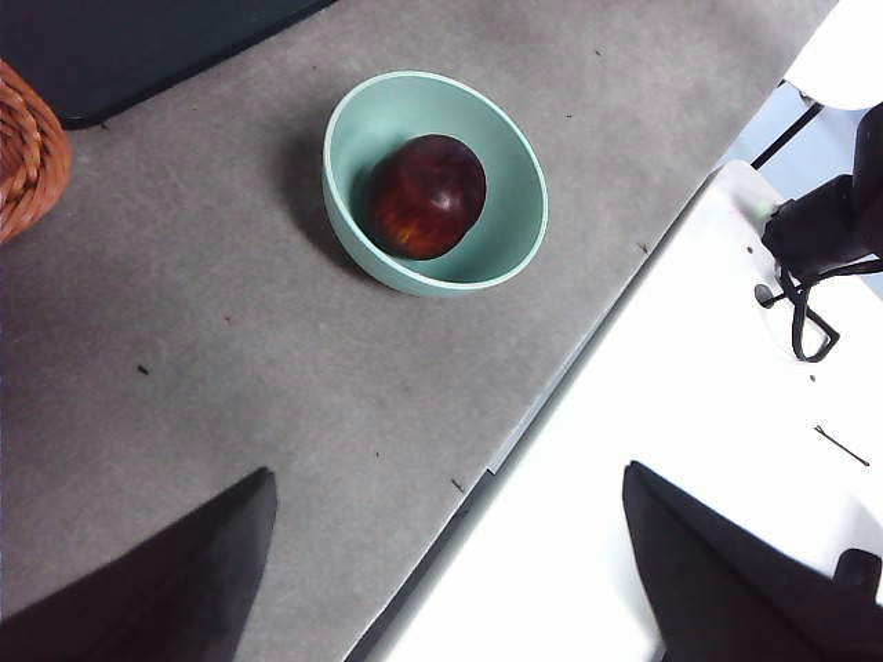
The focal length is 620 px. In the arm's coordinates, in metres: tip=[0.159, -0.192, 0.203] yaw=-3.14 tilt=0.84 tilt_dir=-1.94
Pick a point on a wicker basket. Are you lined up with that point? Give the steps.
Wicker basket: pixel (35, 148)
Spot straight below the gripper: (301, 553)
Gap right in the picture ≈ -0.119 m
Gap up in the picture ≈ 0.129 m
Picture right, in the arm's axes = (cos(yaw), sin(yaw)) = (cos(-3.14), sin(-3.14)) = (-1.000, -0.002)
Picture up, in the arm's axes = (-sin(yaw), cos(yaw)) = (0.002, -1.000)
Move = gap right × picture right + gap up × picture up = -0.119 × (-1.000, -0.002) + 0.129 × (0.002, -1.000) = (0.119, -0.129) m
Target = tip + move = (0.159, -0.192) + (0.119, -0.129) = (0.278, -0.321) m
Length of the move = √(0.119² + (-0.129)²) = 0.176 m
Lined up (within 0.02 m)? 0.176 ≥ 0.02, so no
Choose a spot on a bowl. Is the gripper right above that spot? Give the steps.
Bowl: pixel (396, 106)
Spot straight below the gripper: (301, 553)
Gap right in the picture ≈ 0.022 m
Gap up in the picture ≈ 0.223 m
Picture right, in the arm's axes = (cos(yaw), sin(yaw)) = (cos(-3.14), sin(-3.14)) = (-1.000, -0.002)
Picture up, in the arm's axes = (-sin(yaw), cos(yaw)) = (0.002, -1.000)
Move = gap right × picture right + gap up × picture up = 0.022 × (-1.000, -0.002) + 0.223 × (0.002, -1.000) = (-0.022, -0.223) m
Target = tip + move = (0.159, -0.192) + (-0.022, -0.223) = (0.137, -0.415) m
Length of the move = √((-0.022)² + (-0.223)²) = 0.224 m
Lined up (within 0.02 m)? 0.224 ≥ 0.02, so no
